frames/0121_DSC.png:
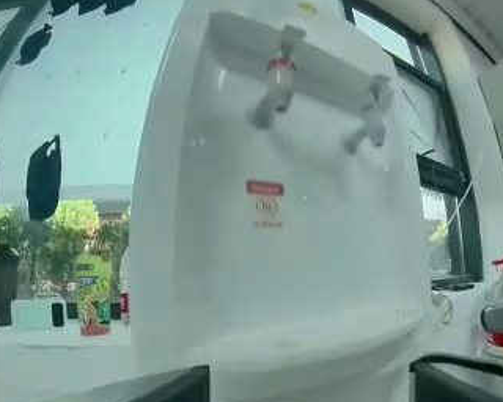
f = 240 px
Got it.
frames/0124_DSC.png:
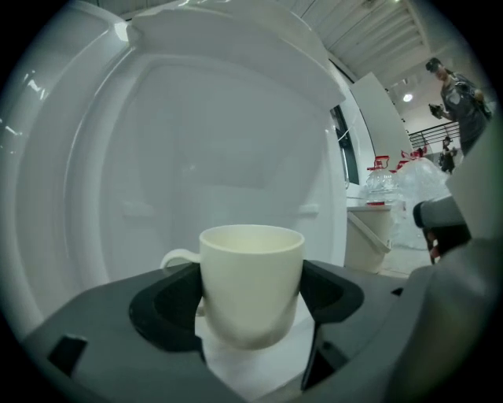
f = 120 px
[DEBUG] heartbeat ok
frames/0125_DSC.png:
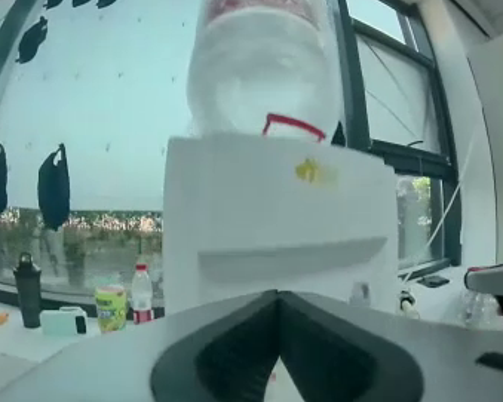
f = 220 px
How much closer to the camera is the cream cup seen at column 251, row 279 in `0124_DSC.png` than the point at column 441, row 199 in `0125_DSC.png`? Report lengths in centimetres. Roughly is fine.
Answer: 125
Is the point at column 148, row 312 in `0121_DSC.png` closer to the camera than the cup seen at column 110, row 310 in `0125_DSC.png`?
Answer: yes
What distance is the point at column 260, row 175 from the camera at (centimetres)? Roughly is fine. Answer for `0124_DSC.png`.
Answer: 23
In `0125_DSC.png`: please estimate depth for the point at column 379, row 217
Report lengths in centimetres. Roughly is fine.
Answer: 26
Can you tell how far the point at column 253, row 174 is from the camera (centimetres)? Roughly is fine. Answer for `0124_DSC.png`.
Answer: 23
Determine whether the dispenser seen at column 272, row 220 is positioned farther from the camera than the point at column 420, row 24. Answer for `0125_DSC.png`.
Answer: no
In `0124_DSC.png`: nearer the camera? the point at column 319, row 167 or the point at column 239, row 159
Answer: point at column 319, row 167
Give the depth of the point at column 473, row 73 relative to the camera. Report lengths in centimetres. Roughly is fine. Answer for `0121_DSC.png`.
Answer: 123
